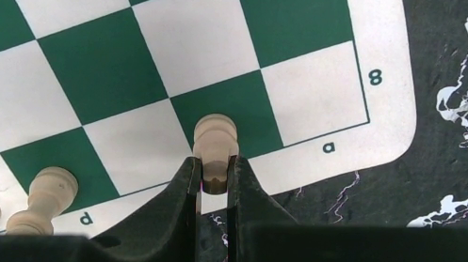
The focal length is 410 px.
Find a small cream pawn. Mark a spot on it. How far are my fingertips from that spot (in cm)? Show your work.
Where the fingertips would meet: pixel (216, 167), depth ≈ 14.9 cm
Small cream pawn: pixel (53, 187), depth ≈ 16.1 cm
Ahead = object depth - fingertip depth = 16.1 - 14.9 = 1.2 cm
Right of the fingertips ≈ -6.6 cm
Down from the fingertips ≈ 1.0 cm
Distance = sqrt(ahead^2 + right^2 + down^2) = sqrt(1.2^2 + (-6.6)^2 + 1.0^2) = 6.8 cm
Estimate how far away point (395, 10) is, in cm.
15.0
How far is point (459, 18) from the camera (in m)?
0.154
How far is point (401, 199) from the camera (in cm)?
19.1
